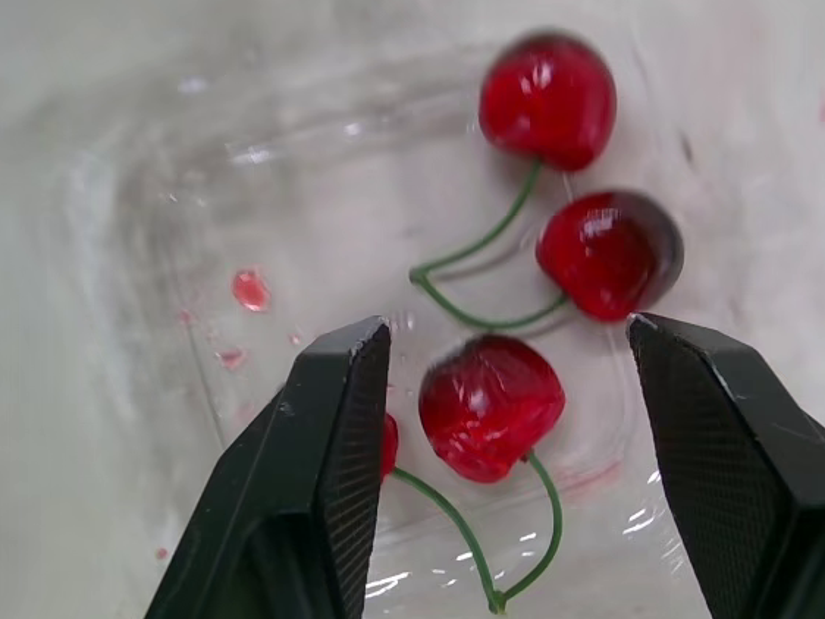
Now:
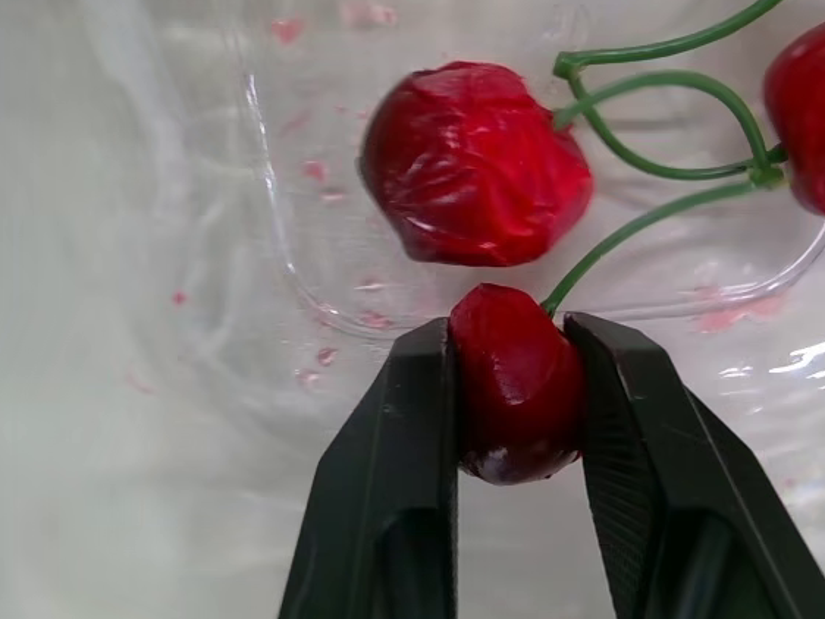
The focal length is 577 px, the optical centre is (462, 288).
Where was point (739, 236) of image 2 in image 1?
[568, 428]
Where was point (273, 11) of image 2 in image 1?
[207, 363]
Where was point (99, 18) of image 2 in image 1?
[93, 399]
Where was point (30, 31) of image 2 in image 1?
[49, 419]
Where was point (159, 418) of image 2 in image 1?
out of view
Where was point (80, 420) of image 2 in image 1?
out of view
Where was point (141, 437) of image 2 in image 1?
out of view
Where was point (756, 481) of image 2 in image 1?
on the gripper
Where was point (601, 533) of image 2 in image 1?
on the gripper
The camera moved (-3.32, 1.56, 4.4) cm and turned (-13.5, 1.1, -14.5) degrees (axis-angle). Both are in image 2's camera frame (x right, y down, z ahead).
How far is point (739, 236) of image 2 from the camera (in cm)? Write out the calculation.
Match in image 1: (568, 428)
Lens distortion: small
With the camera's turn undone = (568, 428) rotated by (13.5, -1.1, 14.5) degrees = (533, 310)
Parallax in x = 533 - 739 = -206 px
Pixels from centre = 533 - 462 = 71 px
Depth = (focal length * move right - pixels from centre * move ahead) / parallax = (577 * (-3.32) - 71 * 4.4) / (-206) = (-1915.64 - 312.4) / (-206) = -2228.04 / (-206) = 10.8 cm
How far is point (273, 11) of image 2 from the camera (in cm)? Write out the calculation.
Match in image 1: (207, 363)
Lens distortion: small
With the camera's turn undone = (207, 363) rotated by (13.5, -1.1, 14.5) degrees = (197, 159)
Parallax in y = 159 - 11 = 148 px
Pixels from centre = 159 - 288 = -129 px
Depth = (focal length * move down - pixels from centre * move ahead) / parallax = (577 * 1.56 - (-129) * 4.4) / 148 = (900.12 - (-567.6)) / 148 = 1467.72 / 148 = 9.9 cm
